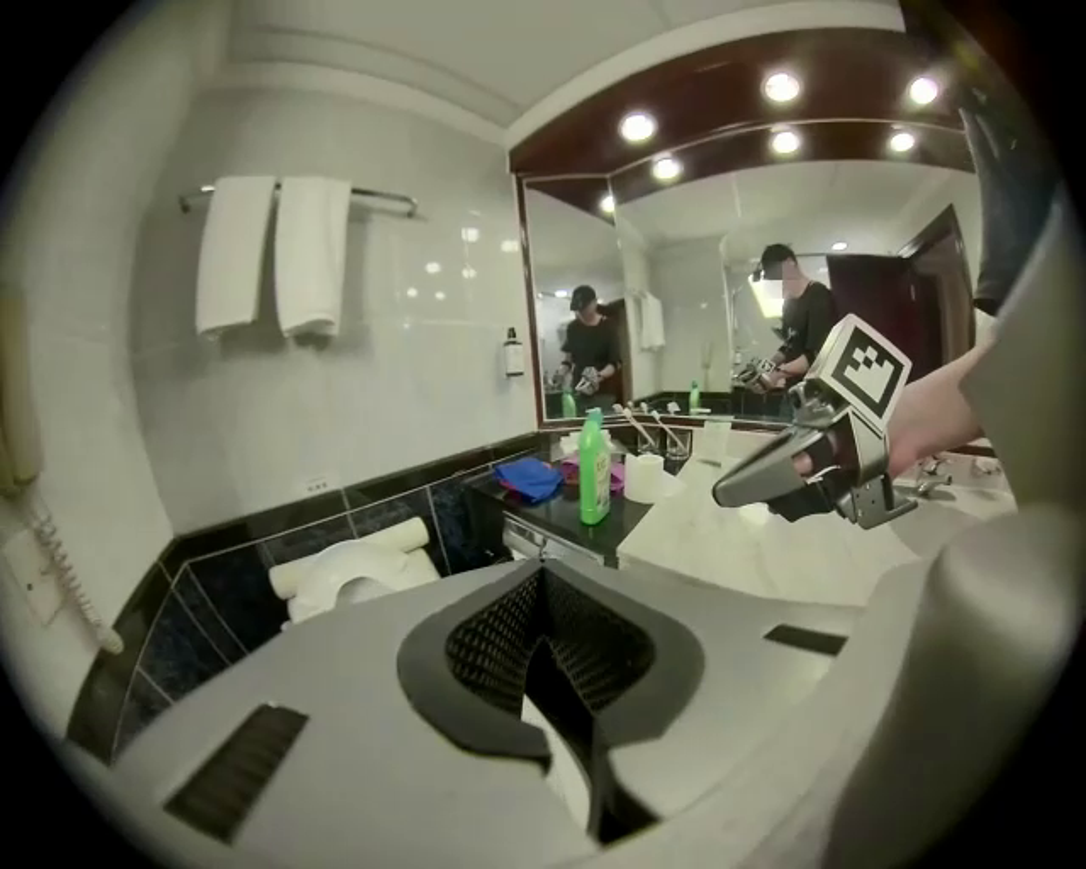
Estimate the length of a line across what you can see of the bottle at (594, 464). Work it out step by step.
Actual size ~ 23.9 cm
Opposite edges: (594, 409), (594, 523)
Size in pixels = 523 - 409 = 114 px
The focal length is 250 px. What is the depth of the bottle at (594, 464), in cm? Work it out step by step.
Depth = focal length * actual size / size in pixels = 250 * 23.9 / 114 = 52.4 cm
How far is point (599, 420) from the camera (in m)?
0.50
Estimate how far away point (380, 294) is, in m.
0.56
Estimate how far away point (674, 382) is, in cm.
208.5
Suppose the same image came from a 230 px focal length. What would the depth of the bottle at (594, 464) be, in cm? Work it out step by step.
Depth = focal length * actual size / size in pixels = 230 * 23.9 / 114 = 48.2 cm
